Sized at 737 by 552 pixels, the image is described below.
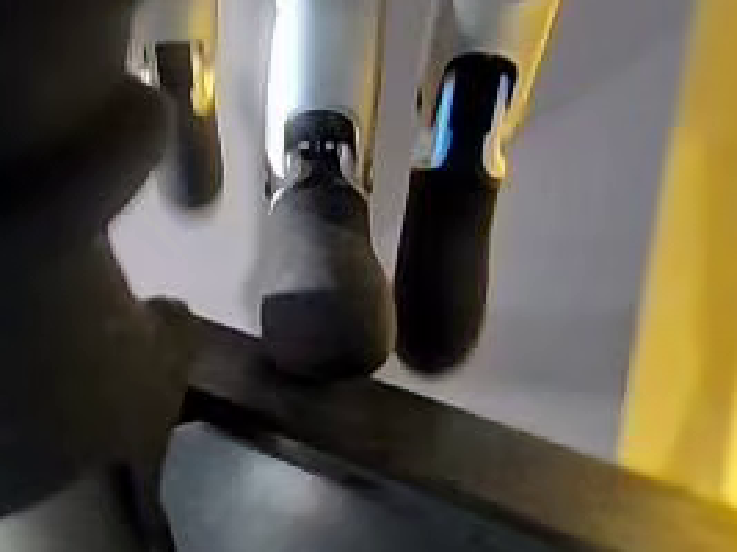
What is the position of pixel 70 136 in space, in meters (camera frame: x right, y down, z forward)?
(-0.021, -0.010, 0.057)

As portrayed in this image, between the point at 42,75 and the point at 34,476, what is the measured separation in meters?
0.030

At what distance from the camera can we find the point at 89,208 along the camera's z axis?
6.0 cm

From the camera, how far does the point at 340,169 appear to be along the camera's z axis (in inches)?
5.31

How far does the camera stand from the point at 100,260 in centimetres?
6.2

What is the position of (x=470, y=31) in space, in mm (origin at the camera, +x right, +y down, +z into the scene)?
(16, -40, 140)

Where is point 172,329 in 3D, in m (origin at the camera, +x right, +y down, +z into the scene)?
(-0.021, 0.006, 0.089)

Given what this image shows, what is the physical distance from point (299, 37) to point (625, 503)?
0.277 ft

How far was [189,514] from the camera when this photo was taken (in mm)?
123

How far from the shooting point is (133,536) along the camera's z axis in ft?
0.226

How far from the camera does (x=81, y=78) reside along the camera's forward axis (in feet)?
0.178

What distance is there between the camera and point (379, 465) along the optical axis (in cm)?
10.7

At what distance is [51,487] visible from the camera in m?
0.061

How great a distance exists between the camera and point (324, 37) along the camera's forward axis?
0.132 m
